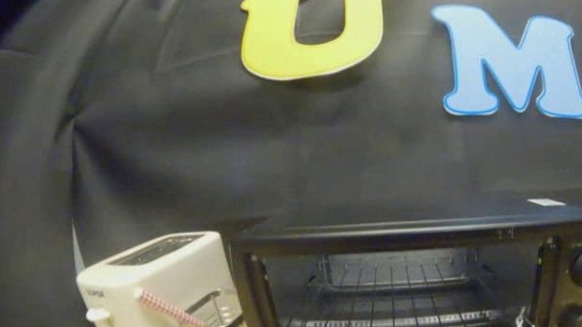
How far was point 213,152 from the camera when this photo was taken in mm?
645

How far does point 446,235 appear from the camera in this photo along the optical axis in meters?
0.206

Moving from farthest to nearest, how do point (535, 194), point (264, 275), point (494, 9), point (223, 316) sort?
point (494, 9) > point (535, 194) > point (223, 316) > point (264, 275)

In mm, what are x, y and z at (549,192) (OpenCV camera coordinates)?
(512, 42, 453)

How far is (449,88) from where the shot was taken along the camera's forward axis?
0.542 m

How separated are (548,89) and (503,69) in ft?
0.387

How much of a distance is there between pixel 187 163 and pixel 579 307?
72.0 centimetres

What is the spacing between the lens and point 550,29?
49.8 centimetres

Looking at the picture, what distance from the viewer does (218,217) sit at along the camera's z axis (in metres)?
0.632

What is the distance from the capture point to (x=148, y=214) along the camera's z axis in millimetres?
685

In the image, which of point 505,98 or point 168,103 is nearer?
point 505,98

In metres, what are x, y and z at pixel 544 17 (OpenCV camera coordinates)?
(0.572, -0.488, 0.504)

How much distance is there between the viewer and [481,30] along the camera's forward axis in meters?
0.542

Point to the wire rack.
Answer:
(392,321)

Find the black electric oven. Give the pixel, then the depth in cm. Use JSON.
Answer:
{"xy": [430, 236], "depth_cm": 21.0}

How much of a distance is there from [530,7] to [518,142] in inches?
18.04

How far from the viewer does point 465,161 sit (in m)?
0.516

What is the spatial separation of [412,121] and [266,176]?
0.309m

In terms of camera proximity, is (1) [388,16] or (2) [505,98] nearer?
(2) [505,98]
